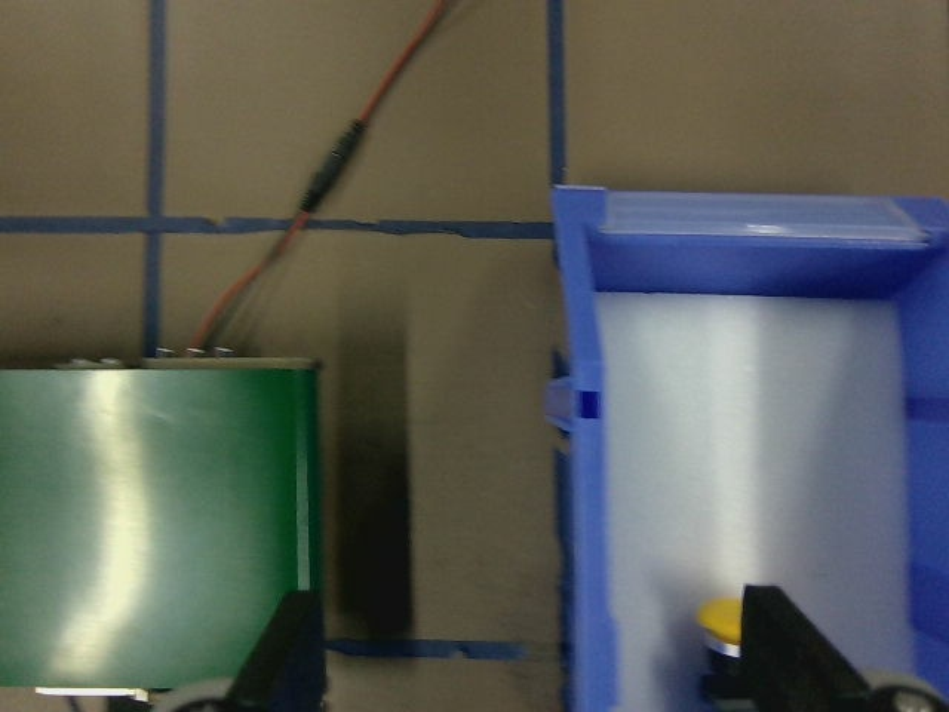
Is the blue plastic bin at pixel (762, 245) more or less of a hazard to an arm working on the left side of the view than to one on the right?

less

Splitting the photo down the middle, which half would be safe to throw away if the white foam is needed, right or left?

left

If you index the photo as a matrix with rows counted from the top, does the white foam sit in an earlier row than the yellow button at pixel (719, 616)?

yes

